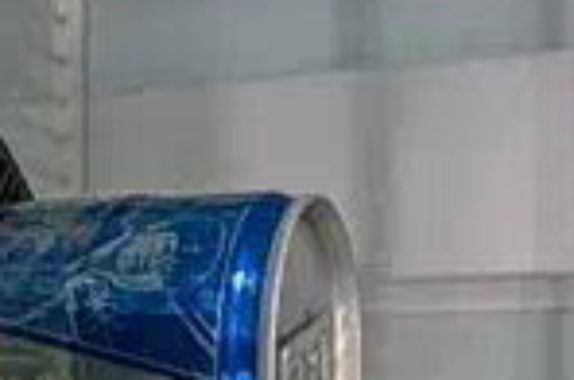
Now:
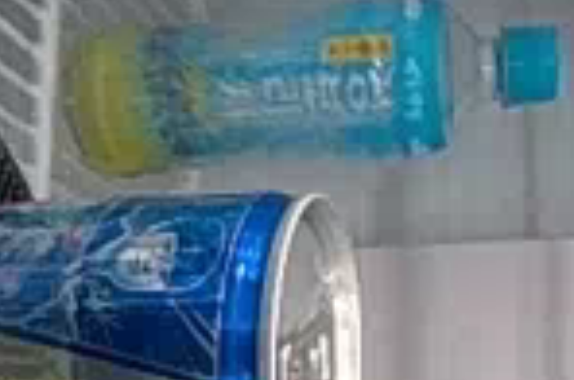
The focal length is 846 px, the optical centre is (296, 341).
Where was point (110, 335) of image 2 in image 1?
moved
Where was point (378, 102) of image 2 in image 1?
out of view
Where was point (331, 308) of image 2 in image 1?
moved
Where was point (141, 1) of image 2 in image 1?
out of view
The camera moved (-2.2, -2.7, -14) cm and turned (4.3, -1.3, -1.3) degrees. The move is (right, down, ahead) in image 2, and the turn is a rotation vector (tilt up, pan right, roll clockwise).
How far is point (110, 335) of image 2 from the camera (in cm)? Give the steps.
In image 1: it moved, so can't triangulate
Estimated depth ≈ 12.1 cm
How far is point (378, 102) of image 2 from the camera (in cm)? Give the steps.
In image 1: out of view, so can't triangulate
Estimated depth ≈ 33.3 cm
